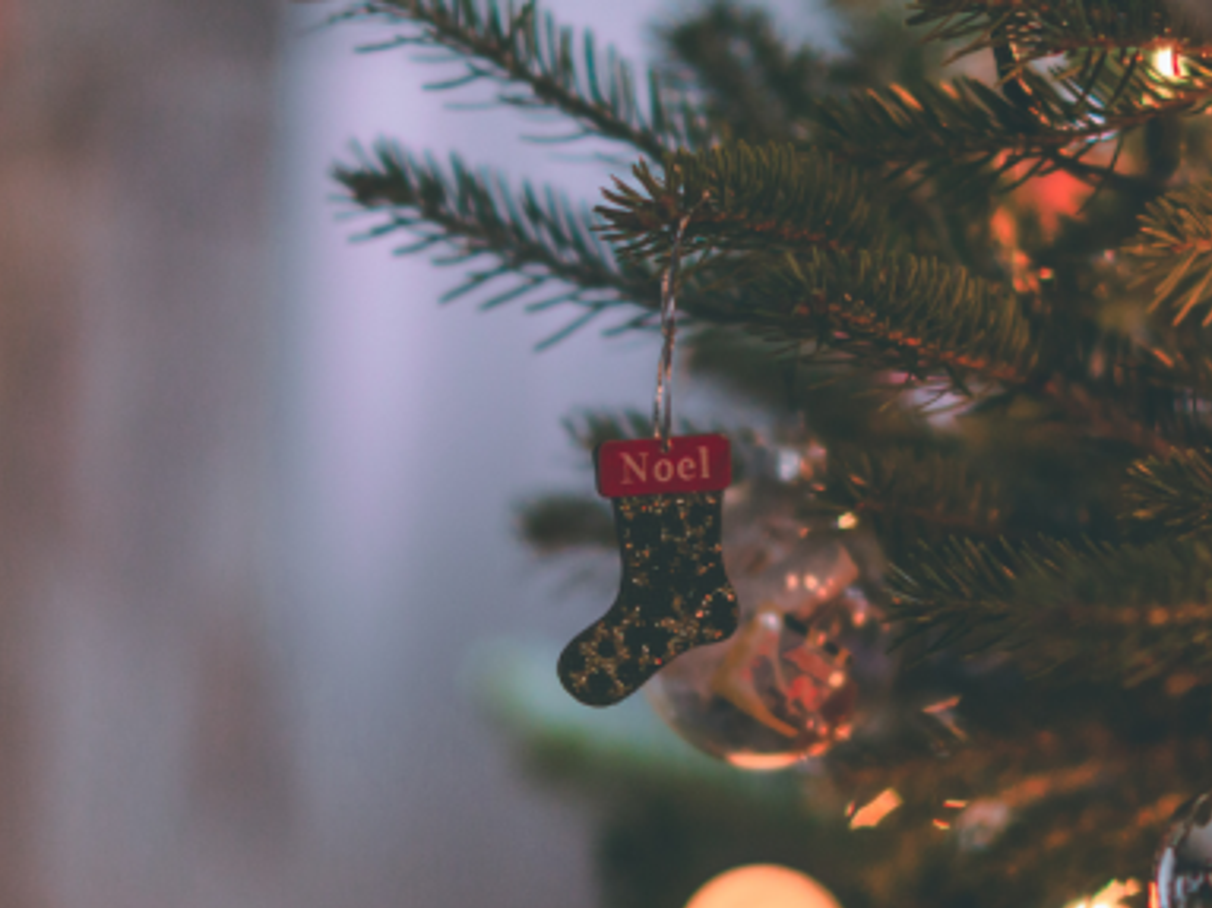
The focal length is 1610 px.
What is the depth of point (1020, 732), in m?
0.508
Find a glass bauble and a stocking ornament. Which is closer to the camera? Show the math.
Glass bauble: at (776, 631), depth ≈ 50.0 cm
Stocking ornament: at (656, 545), depth ≈ 43.3 cm
Compare the depths: 43.3 < 50.0
Closer to the camera: stocking ornament
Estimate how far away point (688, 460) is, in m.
0.427
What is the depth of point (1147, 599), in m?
0.380
